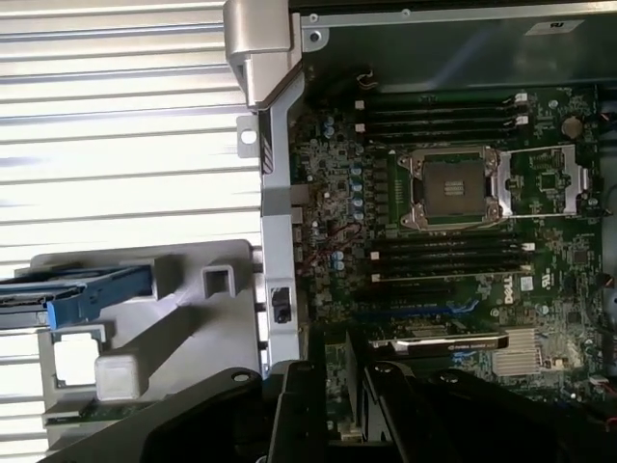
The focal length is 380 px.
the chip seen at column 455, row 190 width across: 5.8 centimeters
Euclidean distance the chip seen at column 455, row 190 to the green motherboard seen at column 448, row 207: 1.7 centimeters
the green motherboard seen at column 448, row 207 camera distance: 35.6 centimeters
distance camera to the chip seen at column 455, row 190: 35.5 centimeters
